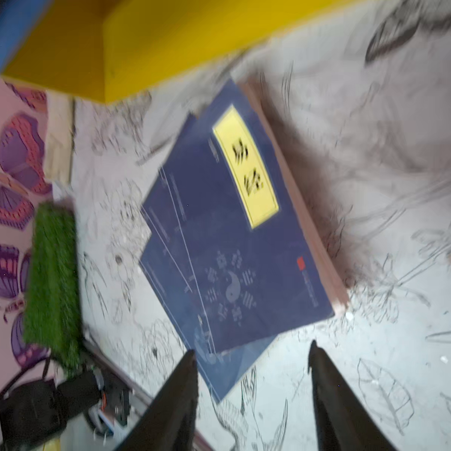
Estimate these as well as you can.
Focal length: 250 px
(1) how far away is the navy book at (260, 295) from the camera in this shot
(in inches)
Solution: 7.7 inches
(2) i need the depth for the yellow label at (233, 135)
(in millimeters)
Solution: 215 millimeters
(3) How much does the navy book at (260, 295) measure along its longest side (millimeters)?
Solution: 182 millimeters
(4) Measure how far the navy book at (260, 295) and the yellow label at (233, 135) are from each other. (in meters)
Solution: 0.125 meters
